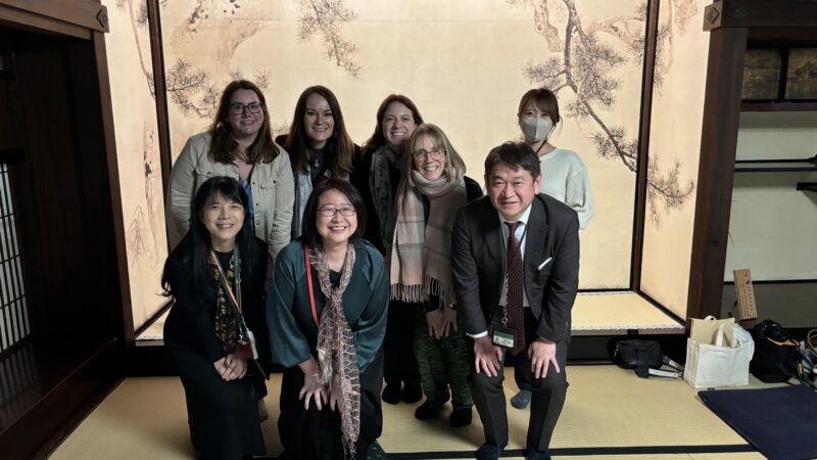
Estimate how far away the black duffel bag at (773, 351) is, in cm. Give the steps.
Opposite edges: (771, 319), (771, 383)
Real span ≈ 32.0 cm
Span in pixels = 383 - 319 = 64 px
Focal length ≈ 590 px
Depth = focal length · real span / span in pixels = 590 · 32.0 / 64 = 295.0 cm
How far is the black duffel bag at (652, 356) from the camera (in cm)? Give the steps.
Opposite edges: (616, 364), (681, 365)
Real span ≈ 33.9 cm
Span in pixels = √((681 - 616)² + (365 - 364)²) = 65 px
Depth = focal length · real span / span in pixels = 590 · 33.9 / 65 = 307.7 cm
